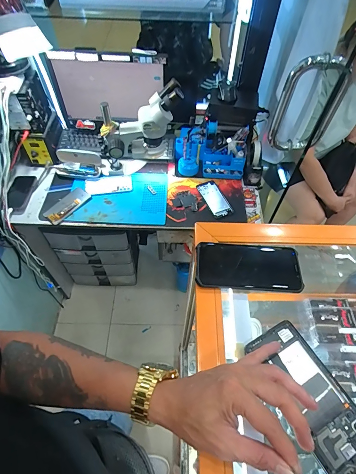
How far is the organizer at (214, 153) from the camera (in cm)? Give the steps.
Edge pixels: (174, 150), (246, 150)
Real span ≈ 26.3 cm
Apparent span = 246 − 174 = 72 px
Focal length ≈ 290 px
Distance = focal length × real span / apparent span = 290 × 26.3 / 72 = 105.9 cm
